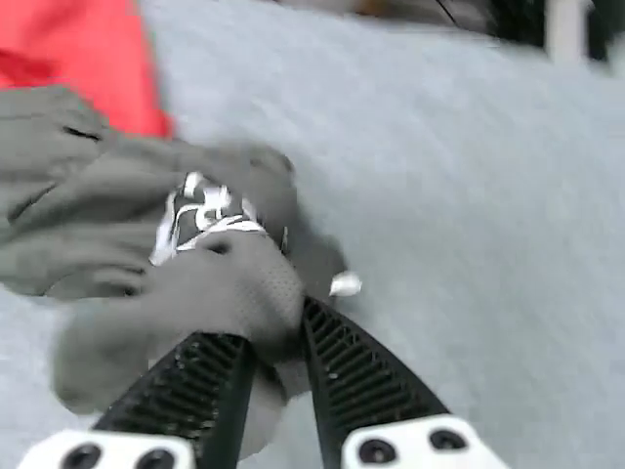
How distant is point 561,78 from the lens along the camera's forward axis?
37.5 centimetres

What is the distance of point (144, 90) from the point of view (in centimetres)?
37.0

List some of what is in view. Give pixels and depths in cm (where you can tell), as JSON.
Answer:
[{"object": "dark grey shirt", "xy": [196, 265]}, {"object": "red shirt", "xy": [89, 59], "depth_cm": 37.3}]

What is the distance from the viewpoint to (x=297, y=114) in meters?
0.367

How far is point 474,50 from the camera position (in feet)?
1.241

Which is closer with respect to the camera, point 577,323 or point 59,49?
point 577,323

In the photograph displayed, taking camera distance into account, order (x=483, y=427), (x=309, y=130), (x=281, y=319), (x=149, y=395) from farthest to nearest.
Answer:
(x=309, y=130)
(x=483, y=427)
(x=281, y=319)
(x=149, y=395)

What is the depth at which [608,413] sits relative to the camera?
0.309 meters

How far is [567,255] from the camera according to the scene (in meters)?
0.334

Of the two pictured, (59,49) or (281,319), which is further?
(59,49)

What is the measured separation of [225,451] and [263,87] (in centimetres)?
32.8

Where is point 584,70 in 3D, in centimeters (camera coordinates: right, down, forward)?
(23.9, -13.5, 37.6)

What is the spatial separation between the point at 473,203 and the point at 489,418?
0.505ft

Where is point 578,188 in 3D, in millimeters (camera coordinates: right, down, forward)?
(215, -33, 347)

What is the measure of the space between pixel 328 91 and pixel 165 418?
0.328 m

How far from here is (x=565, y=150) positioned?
35.4cm

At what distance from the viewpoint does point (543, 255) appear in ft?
1.092

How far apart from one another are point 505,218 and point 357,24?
20.4 centimetres
